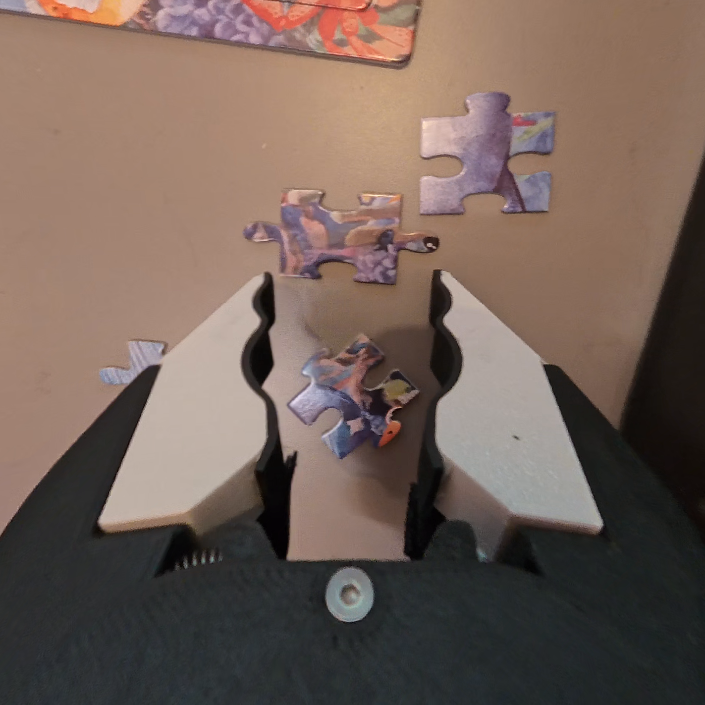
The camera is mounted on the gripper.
Query: Depth-wise, which is further back, the puzzle board located at <196, 31> or the spot at <463, 493>?
[A] the puzzle board located at <196, 31>
[B] the spot at <463, 493>
Result: A
Query: What's the z-distance of the spot at <71, 147> from the camera?
[A] 16 cm
[B] 34 cm
Result: A
Query: More than 8 cm between the camera and the spot at <47, 285>?
[A] Yes
[B] No
Result: A
Query: Measure the straight-line distance from the puzzle board located at <196, 31> to the spot at <71, 147>.
[A] 14 cm
[B] 7 cm
Result: B
Query: depth of the spot at <21, 56>
[A] 9 cm
[B] 15 cm
Result: B
